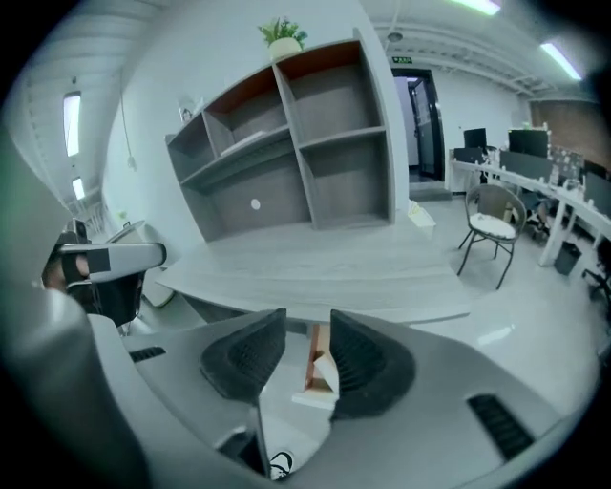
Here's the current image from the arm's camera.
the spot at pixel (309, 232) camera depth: 19 inches
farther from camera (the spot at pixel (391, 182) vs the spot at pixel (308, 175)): the spot at pixel (308, 175)
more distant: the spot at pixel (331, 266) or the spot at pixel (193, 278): the spot at pixel (193, 278)
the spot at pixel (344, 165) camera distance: 18 inches
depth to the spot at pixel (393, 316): 7 inches
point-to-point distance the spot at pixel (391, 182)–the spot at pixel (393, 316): 14 inches
